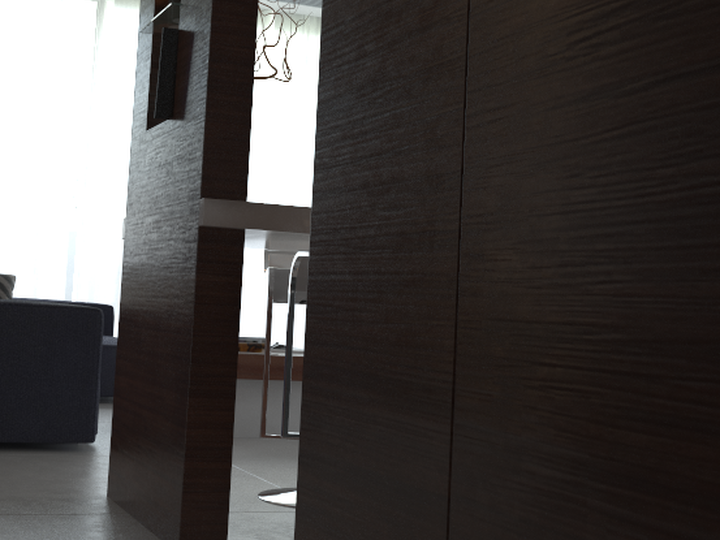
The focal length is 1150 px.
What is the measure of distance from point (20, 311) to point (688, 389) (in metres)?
3.17

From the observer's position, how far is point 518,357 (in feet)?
4.26

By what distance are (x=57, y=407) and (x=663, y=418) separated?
315 cm

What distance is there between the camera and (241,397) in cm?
470

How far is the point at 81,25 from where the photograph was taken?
730 cm

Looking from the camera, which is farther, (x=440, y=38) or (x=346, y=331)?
(x=346, y=331)

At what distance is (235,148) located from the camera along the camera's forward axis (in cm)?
252

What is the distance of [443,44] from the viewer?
4.93 feet

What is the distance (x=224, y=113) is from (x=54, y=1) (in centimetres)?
513

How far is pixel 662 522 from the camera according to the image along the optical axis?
107cm

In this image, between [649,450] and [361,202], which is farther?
[361,202]

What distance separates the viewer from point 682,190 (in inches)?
41.9

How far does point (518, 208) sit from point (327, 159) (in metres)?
0.59

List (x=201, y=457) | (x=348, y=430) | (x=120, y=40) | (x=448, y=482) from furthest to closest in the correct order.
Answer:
(x=120, y=40), (x=201, y=457), (x=348, y=430), (x=448, y=482)

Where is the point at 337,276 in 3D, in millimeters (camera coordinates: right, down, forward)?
(-35, 9, 1773)

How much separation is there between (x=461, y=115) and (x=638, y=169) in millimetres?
366

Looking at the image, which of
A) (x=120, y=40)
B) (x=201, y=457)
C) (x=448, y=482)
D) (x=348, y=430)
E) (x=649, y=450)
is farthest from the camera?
(x=120, y=40)

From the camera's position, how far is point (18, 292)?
710 cm

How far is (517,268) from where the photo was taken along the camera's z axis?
1.31 m

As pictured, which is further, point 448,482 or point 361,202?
point 361,202

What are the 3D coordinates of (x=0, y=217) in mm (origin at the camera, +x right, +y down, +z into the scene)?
(-2235, -322, 7021)

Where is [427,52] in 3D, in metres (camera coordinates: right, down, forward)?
(0.09, -0.29, 1.54)

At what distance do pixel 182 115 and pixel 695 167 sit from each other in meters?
1.79
